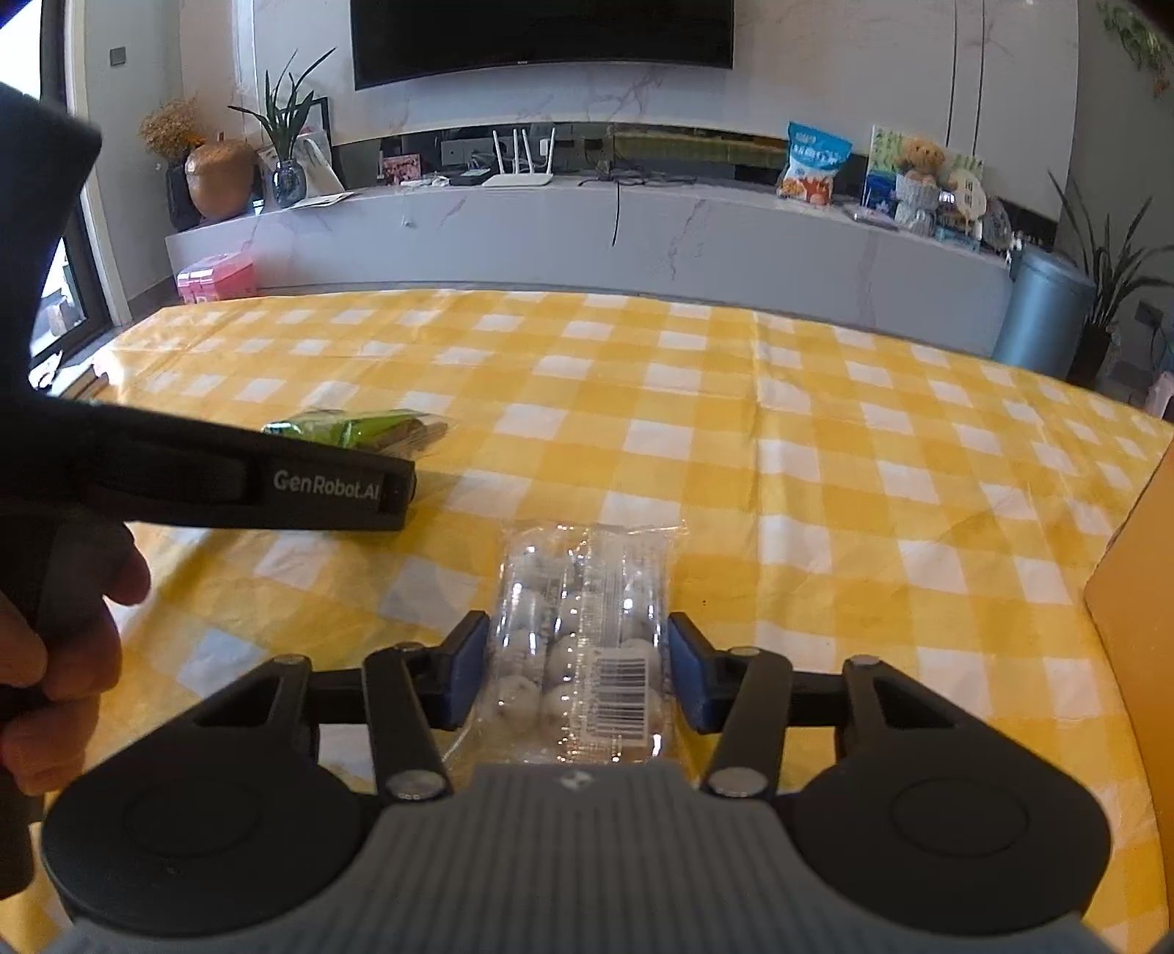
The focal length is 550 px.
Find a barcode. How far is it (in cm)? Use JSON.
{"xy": [617, 677], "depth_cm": 12.3}
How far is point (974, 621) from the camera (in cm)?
16.6
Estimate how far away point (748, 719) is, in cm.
7.2
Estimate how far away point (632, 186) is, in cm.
131.5
